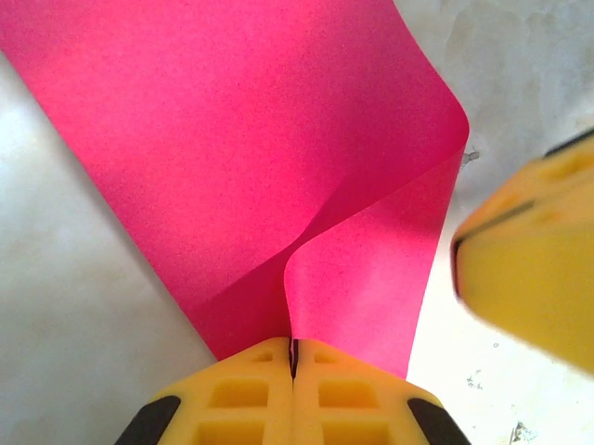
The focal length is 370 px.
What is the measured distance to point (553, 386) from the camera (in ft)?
0.50

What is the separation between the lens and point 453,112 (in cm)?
12.0

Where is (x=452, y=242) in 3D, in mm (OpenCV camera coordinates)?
(33, 3, 73)

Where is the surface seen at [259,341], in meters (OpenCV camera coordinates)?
(-0.008, 0.029, 0.091)

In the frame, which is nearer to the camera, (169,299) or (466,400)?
(169,299)

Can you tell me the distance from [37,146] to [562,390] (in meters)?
0.21

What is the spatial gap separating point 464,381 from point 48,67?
0.15 meters

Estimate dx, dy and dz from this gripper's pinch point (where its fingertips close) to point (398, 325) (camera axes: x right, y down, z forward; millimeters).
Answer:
(32, -4, 18)

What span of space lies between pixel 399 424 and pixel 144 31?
9.0cm

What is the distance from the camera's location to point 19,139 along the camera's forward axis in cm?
6.9

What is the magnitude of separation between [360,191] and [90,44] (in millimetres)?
73

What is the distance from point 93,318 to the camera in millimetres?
76

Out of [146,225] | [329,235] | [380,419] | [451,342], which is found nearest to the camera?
[380,419]

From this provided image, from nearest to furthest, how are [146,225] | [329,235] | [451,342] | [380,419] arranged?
[380,419], [146,225], [329,235], [451,342]

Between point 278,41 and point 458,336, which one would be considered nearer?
point 278,41

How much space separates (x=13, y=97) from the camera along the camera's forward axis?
0.07 m

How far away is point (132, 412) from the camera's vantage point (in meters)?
0.08

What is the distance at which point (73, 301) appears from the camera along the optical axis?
0.07m

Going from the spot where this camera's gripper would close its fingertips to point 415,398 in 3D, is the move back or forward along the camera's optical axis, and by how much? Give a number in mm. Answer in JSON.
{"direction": "back", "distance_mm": 30}

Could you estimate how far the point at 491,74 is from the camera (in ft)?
0.42

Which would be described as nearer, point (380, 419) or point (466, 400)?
point (380, 419)

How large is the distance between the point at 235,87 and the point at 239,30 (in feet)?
0.05

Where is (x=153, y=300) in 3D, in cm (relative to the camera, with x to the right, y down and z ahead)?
(-3.1, 1.7, 8.1)

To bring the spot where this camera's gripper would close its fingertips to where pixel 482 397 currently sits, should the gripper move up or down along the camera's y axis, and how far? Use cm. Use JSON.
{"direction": "down", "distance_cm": 2.9}

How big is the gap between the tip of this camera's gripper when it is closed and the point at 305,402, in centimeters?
3.1

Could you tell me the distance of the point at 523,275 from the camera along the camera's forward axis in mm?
60

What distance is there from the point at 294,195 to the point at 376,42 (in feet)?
0.17
